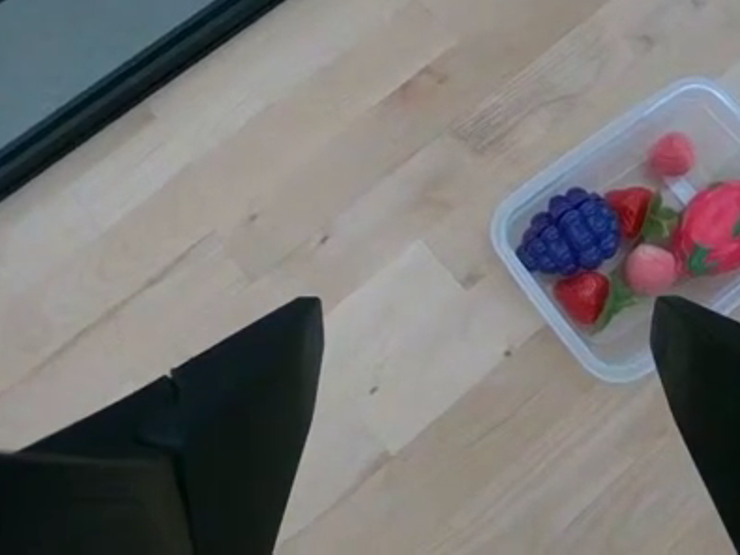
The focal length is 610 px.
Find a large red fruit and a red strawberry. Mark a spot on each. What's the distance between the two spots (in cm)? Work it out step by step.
Large red fruit: pixel (725, 218), depth ≈ 34.4 cm
Red strawberry: pixel (592, 299), depth ≈ 35.6 cm
Offset across the image ≈ 8.7 cm
Depth offset = 35.6 - 34.4 = 1.2 cm
Straight-line distance = sqrt(offset across the image^2 + depth offset^2) = sqrt(8.7^2 + 1.2^2) = 8.8 cm
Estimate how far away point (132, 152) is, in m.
0.422
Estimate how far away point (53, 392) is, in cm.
37.8
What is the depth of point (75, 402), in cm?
37.6
